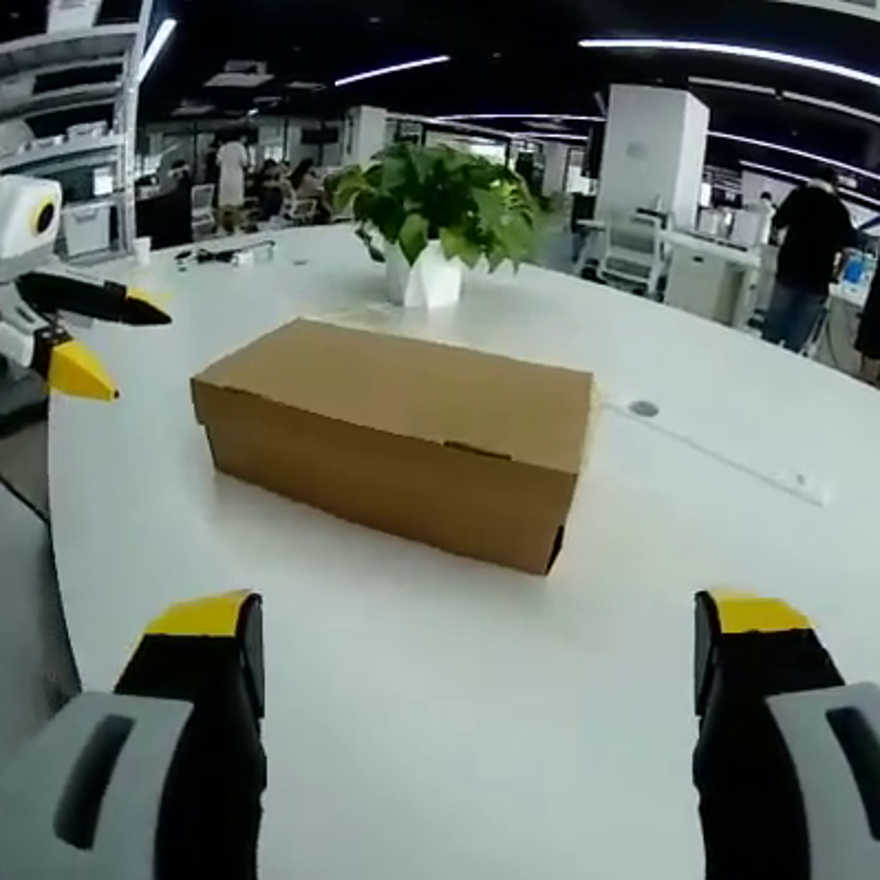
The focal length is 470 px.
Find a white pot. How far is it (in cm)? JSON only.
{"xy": [428, 283], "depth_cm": 79.6}
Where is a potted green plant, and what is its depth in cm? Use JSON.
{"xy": [435, 210], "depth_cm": 70.6}
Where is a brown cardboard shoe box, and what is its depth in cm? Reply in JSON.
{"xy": [440, 446], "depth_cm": 27.3}
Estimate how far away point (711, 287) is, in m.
2.796
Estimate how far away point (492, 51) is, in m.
4.305
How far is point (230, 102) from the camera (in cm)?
512.2
